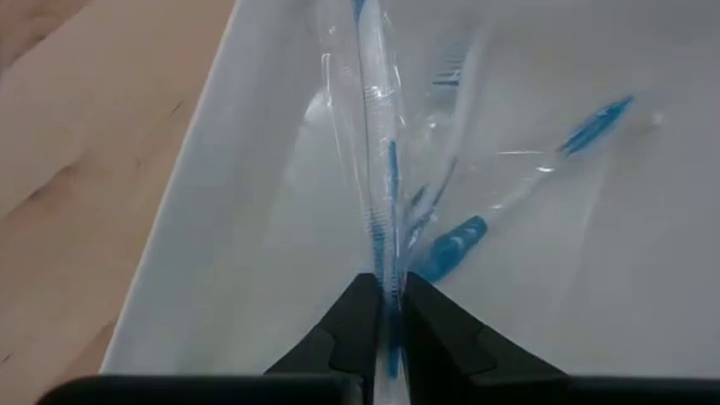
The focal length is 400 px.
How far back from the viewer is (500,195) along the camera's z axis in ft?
0.51

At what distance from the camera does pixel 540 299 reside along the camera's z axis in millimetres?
154

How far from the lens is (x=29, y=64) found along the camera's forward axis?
15.2 centimetres

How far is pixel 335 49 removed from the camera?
0.516ft

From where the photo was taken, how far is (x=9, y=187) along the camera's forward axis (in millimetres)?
148

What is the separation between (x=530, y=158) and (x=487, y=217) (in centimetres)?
2.8

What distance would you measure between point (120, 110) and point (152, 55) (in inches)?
0.96

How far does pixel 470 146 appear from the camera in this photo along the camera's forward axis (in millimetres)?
155

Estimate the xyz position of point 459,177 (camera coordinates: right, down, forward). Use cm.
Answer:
(3.7, -0.9, 15.3)

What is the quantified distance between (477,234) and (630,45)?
10.0 cm

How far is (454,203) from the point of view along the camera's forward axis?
0.500 feet

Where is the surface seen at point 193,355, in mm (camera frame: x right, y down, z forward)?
(-62, 57, 147)

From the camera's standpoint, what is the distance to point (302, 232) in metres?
0.15

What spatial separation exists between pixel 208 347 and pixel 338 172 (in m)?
0.08

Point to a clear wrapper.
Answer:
(379, 200)
